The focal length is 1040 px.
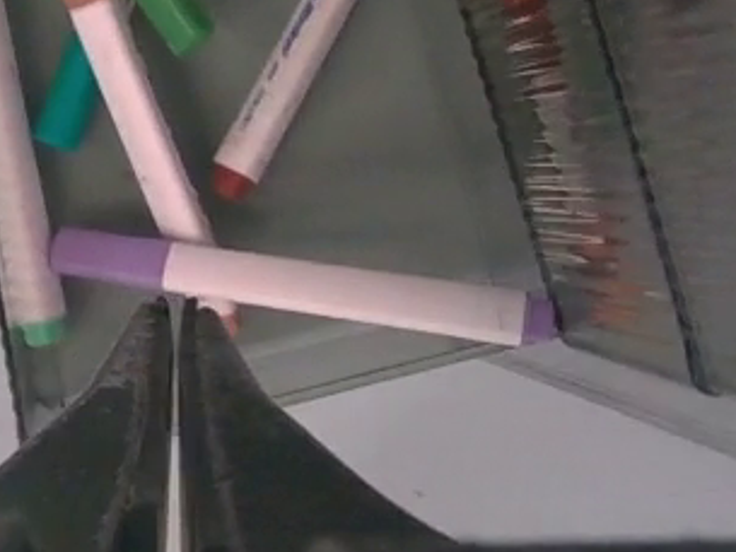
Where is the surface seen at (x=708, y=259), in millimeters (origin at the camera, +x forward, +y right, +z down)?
(192, 57, -3)

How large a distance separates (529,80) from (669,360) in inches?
2.61

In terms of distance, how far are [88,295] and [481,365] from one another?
0.12 m

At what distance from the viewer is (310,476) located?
0.09 meters

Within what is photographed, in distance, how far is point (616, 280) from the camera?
228 millimetres

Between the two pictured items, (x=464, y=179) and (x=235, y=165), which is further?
(x=464, y=179)

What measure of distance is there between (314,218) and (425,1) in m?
0.07

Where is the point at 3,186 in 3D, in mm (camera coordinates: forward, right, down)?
(249, -91, -22)

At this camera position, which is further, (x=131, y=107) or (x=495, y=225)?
(x=495, y=225)

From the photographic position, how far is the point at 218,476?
8.7cm

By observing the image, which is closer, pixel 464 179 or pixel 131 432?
pixel 131 432

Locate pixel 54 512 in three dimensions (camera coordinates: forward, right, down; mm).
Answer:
(76, -23, 18)

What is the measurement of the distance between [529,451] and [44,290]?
0.15m

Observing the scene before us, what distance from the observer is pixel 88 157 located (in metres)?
0.27

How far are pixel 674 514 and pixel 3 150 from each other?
228 mm

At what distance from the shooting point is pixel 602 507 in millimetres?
333

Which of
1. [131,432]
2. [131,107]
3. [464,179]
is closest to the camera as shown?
[131,432]

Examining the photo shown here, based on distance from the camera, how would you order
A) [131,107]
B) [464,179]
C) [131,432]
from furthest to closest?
[464,179] → [131,107] → [131,432]

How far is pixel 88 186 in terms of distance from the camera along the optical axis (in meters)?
0.27

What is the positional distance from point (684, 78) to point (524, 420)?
16.0 centimetres

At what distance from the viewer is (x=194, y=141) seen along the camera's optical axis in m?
0.28

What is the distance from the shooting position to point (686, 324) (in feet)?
0.67

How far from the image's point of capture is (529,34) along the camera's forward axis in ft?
0.76
